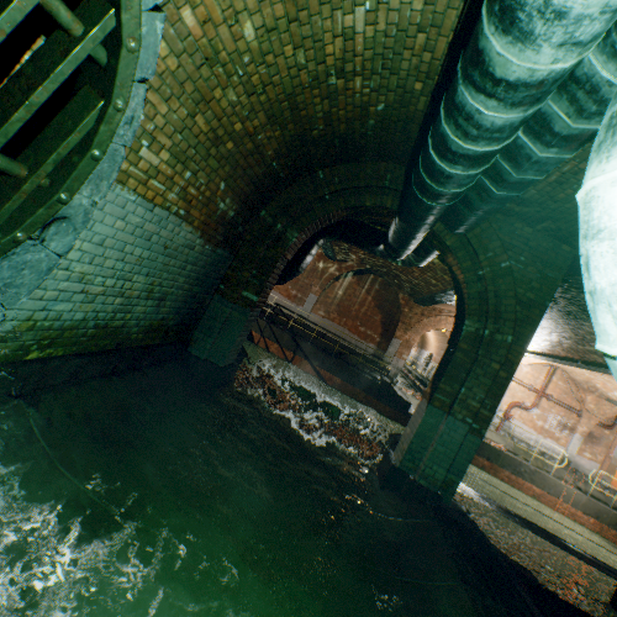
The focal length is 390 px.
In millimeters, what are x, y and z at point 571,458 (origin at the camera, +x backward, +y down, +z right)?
(-19706, 7354, 13074)

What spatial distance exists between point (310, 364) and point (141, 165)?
16.4 m

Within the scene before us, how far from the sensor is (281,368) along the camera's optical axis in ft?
63.4

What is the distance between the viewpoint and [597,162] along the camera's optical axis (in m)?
1.24

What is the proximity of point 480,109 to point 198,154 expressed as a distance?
8.84 feet

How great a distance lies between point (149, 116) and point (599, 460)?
2462cm

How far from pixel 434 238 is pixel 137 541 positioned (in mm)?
5629

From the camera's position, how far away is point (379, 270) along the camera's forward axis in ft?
62.5

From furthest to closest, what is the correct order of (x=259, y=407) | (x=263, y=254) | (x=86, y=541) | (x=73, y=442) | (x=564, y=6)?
(x=259, y=407)
(x=263, y=254)
(x=73, y=442)
(x=86, y=541)
(x=564, y=6)

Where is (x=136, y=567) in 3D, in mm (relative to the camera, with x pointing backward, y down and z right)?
(-2984, 1824, -1220)

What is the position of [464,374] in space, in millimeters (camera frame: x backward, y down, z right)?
(-6169, 1008, 2442)

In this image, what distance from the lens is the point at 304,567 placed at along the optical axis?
3906mm

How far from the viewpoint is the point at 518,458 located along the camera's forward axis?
60.5ft

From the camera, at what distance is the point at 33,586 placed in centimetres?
236

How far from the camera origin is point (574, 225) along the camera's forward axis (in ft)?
17.3

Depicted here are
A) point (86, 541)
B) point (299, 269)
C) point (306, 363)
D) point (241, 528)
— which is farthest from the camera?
point (306, 363)

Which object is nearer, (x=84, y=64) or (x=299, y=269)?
(x=84, y=64)

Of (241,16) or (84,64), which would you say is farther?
(241,16)

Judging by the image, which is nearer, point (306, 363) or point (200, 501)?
point (200, 501)

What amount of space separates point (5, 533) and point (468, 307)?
5.82m

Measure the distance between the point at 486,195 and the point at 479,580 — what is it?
414 centimetres

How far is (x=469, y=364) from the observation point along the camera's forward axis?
6164 millimetres

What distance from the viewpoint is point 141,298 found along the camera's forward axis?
14.9 ft
